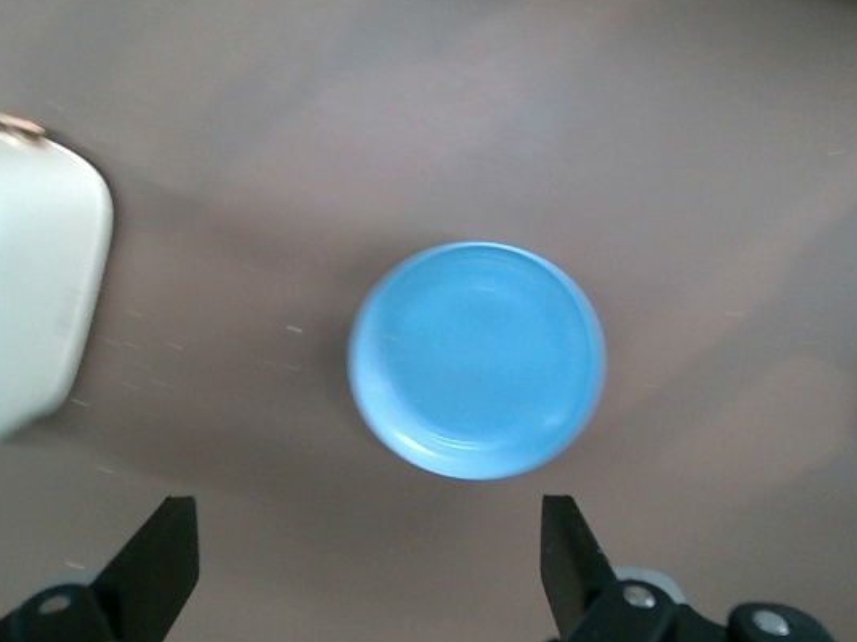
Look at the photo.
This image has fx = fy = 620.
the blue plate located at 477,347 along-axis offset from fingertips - 0.351 metres
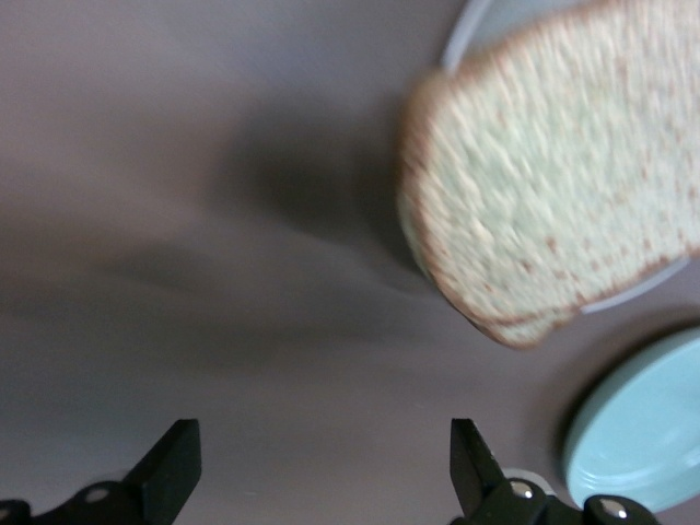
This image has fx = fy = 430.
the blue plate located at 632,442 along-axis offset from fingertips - 0.181 metres
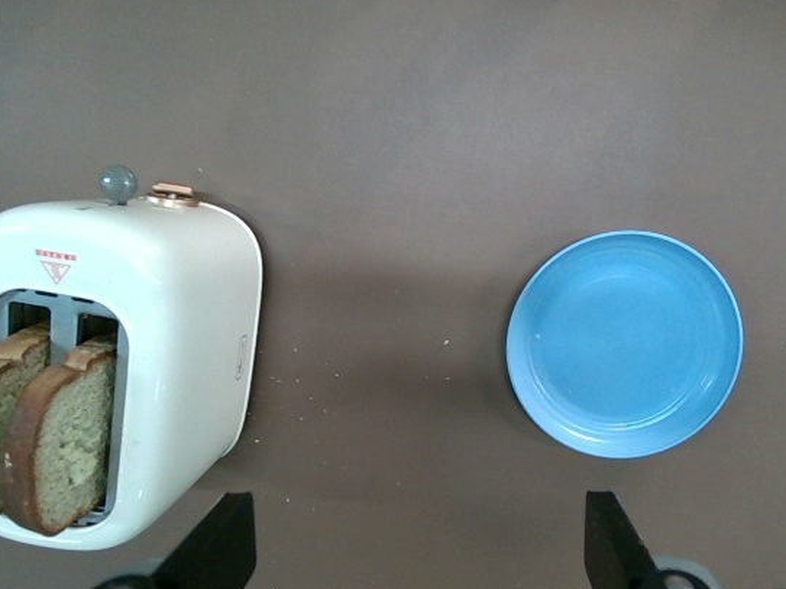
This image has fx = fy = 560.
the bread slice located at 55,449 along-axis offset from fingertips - 0.144 metres
